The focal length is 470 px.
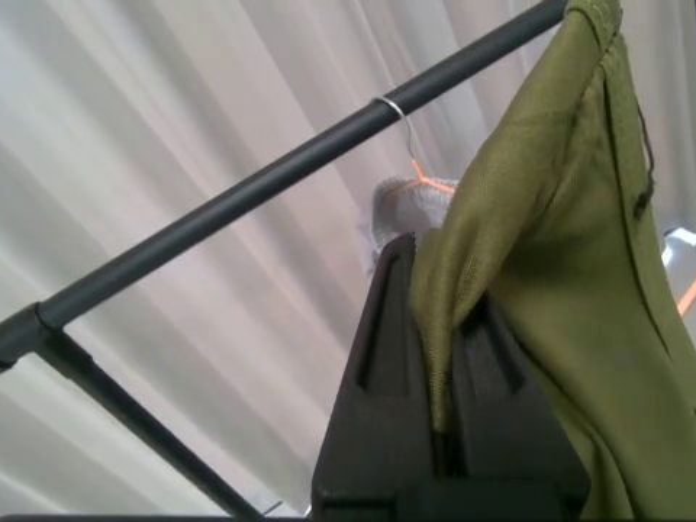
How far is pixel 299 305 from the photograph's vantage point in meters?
1.234

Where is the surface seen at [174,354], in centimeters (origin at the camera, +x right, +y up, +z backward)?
(-42.3, -23.0, -118.6)

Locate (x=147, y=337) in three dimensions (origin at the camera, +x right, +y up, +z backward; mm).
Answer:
(-470, -179, -1139)

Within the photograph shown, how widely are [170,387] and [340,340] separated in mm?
443

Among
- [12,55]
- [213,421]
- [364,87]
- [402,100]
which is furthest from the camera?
[213,421]

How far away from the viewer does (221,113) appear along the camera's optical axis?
3.185 ft

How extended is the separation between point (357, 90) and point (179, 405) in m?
0.874

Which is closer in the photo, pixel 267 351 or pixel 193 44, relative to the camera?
pixel 193 44

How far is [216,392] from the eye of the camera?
1.270m

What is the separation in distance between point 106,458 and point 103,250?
606mm

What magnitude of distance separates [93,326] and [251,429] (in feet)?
1.696

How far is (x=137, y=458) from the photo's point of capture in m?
1.286

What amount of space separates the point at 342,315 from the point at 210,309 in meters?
0.340

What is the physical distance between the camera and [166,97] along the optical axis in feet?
3.064

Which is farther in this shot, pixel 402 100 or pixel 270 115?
pixel 270 115

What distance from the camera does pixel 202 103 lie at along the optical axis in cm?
95.5

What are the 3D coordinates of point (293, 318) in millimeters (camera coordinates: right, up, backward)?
(-139, -150, -1247)

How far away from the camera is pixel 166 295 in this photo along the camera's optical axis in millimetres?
1119

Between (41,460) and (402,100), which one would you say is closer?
(402,100)

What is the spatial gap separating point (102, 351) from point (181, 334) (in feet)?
0.566

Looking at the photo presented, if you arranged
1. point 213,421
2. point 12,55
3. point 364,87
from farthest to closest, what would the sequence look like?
point 213,421 > point 364,87 > point 12,55

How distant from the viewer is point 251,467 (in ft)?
4.363

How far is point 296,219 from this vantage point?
3.715 ft
